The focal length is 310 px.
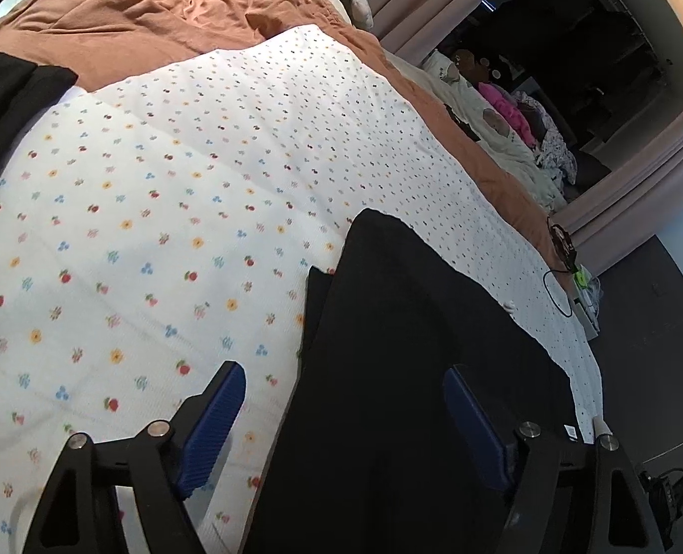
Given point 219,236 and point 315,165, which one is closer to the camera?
point 219,236

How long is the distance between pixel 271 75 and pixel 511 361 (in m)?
0.529

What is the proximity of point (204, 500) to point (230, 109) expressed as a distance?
34.4 centimetres

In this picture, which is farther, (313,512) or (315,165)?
(315,165)

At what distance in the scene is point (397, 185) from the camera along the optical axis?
1.413 feet

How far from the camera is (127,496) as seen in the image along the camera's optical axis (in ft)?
0.272

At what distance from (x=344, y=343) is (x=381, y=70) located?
604 mm

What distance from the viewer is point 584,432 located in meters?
0.422

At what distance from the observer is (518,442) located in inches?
2.57

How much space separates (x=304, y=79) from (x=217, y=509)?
556 mm

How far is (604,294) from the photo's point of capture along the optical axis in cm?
140.7

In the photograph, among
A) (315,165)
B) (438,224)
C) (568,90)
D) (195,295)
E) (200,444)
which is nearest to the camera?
(200,444)

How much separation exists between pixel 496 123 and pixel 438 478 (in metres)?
1.562

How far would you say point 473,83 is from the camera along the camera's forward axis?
1.370 meters

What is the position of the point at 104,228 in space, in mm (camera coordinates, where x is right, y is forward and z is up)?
(-137, 138, 29)

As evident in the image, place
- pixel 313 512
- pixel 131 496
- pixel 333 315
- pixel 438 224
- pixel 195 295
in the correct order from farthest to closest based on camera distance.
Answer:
pixel 438 224 → pixel 333 315 → pixel 195 295 → pixel 313 512 → pixel 131 496

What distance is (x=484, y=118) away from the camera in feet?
4.144

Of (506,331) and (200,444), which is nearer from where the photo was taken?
(200,444)

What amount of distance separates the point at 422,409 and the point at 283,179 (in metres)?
0.229

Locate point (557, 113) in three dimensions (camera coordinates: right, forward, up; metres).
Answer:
(1.658, 1.679, 1.266)

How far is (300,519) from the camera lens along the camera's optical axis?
0.116 m

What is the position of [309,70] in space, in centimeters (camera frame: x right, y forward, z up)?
(-5.8, 46.5, 37.6)

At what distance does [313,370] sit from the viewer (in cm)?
17.8
